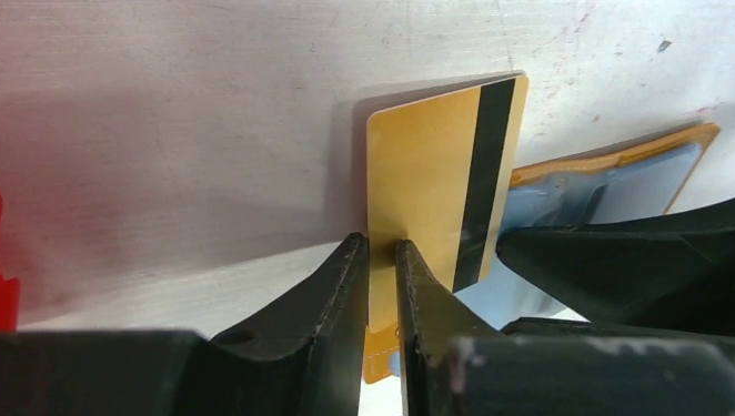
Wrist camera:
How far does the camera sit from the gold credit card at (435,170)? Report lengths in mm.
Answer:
144
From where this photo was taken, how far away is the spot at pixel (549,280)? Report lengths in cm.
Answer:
18.4
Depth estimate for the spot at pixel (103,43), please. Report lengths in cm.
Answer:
9.3
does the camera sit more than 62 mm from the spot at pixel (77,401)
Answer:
no
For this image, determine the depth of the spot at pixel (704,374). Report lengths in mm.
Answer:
30
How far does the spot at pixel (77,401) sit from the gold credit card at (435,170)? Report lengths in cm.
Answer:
12.1
